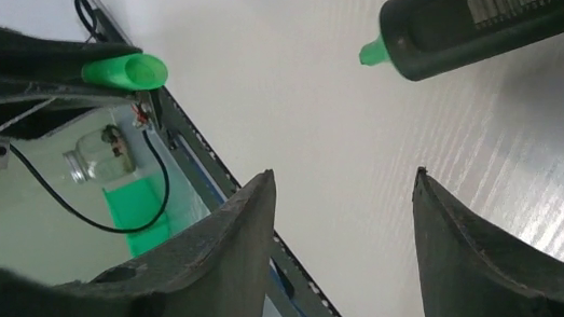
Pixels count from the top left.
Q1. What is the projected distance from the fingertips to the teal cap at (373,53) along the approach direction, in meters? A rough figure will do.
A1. Approx. 0.03 meters.

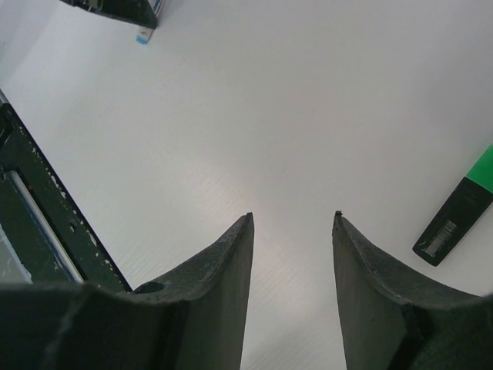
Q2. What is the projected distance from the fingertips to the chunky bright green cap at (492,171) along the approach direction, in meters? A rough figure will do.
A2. Approx. 0.09 meters.

